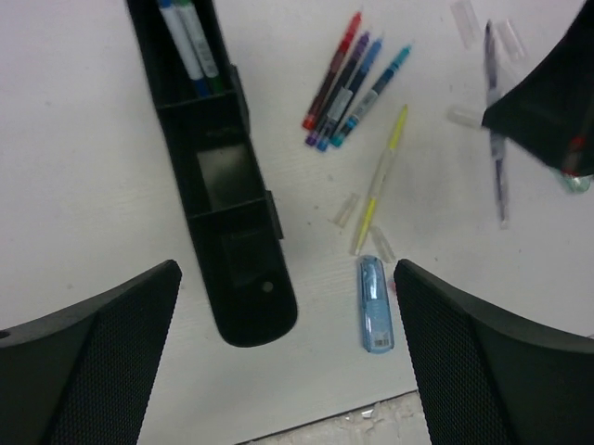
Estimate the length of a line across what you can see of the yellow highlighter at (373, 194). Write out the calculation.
Real size ~ 14.5 cm
Endpoints: (352, 254), (406, 105)
Size in the image = sqrt((406 - 352)**2 + (254 - 105)**2) = 158 px
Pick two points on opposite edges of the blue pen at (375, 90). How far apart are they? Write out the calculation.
Real size ~ 11.9 cm
Endpoints: (333, 145), (410, 46)
Size in the image = sqrt((410 - 333)**2 + (145 - 46)**2) = 125 px
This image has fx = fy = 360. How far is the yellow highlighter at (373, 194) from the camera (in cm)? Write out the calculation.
Depth = focal length * real size / size in the image = 360 * 14.5 / 158 = 33.0 cm
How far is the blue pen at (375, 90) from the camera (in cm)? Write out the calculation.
Depth = focal length * real size / size in the image = 360 * 11.9 / 125 = 34.3 cm
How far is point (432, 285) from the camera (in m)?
0.118
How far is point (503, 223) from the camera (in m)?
0.346
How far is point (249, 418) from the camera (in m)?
0.320
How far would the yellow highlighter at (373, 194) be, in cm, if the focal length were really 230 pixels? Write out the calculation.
Depth = focal length * real size / size in the image = 230 * 14.5 / 158 = 21.1 cm
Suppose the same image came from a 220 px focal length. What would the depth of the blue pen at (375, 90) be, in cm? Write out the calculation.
Depth = focal length * real size / size in the image = 220 * 11.9 / 125 = 20.9 cm
